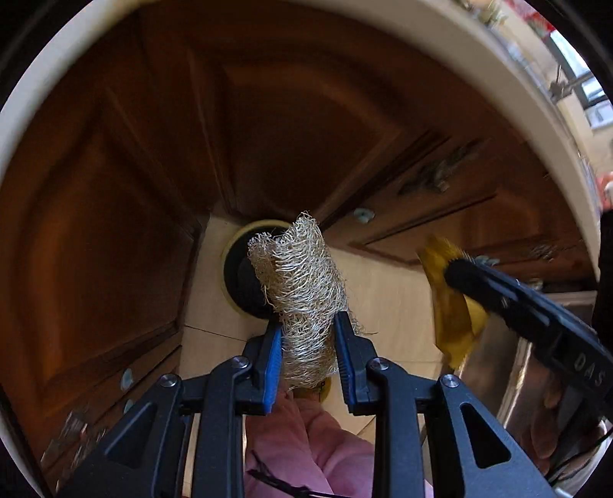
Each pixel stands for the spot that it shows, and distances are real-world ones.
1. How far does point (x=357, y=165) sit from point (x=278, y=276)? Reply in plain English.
Approximately 25.1 centimeters.
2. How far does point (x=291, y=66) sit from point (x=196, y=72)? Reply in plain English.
Approximately 10.2 centimeters.
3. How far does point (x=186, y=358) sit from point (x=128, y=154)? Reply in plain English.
Approximately 67.4 centimeters.
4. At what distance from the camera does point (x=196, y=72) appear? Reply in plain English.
Depth: 16.6 centimeters.
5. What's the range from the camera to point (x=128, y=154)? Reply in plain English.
Point (x=128, y=154) sits about 18.4 centimeters away.
